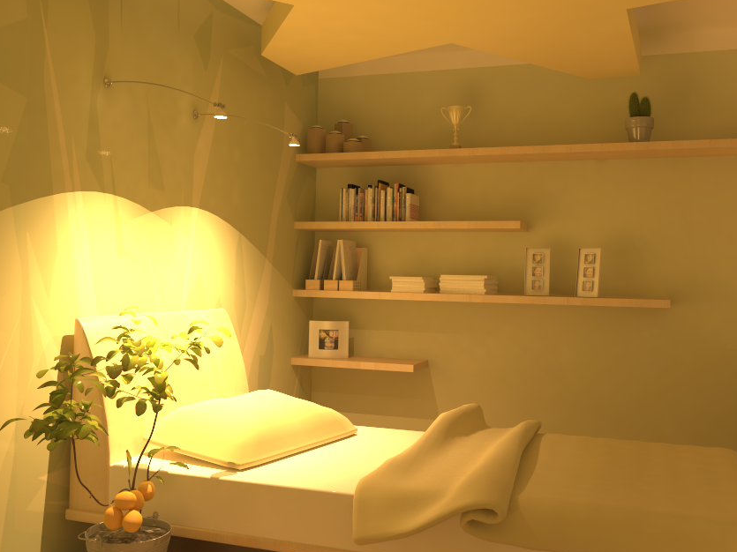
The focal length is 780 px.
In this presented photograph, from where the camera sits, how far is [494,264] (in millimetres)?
4507

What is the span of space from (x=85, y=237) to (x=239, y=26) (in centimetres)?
158

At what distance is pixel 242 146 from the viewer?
13.2 ft

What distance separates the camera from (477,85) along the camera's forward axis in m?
4.55

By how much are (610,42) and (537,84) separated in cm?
90

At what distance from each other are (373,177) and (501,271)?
0.97 m

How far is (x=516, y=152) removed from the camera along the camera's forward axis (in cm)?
417

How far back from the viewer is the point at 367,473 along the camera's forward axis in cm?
270

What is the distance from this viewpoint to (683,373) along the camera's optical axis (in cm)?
415

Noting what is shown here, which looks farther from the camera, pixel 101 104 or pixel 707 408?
pixel 707 408

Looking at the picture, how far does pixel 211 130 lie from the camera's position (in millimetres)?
3741

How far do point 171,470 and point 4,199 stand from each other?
1.06m

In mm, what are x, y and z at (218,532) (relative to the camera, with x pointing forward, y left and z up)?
(2617, 496, -848)

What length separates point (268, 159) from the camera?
14.1 ft

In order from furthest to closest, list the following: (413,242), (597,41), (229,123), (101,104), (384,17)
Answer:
(413,242) → (229,123) → (597,41) → (384,17) → (101,104)

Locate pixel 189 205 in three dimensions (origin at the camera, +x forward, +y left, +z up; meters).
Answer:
(3.58, 0.82, 0.32)

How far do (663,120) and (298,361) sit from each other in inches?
96.2

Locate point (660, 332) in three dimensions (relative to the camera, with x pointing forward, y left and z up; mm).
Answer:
(4193, -1570, -306)

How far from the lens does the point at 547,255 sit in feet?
14.0

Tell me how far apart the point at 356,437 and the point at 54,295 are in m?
1.32

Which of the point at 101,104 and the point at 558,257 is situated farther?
the point at 558,257

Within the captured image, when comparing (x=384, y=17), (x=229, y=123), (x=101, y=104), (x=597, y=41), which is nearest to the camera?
(x=101, y=104)

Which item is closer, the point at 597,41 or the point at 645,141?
the point at 597,41
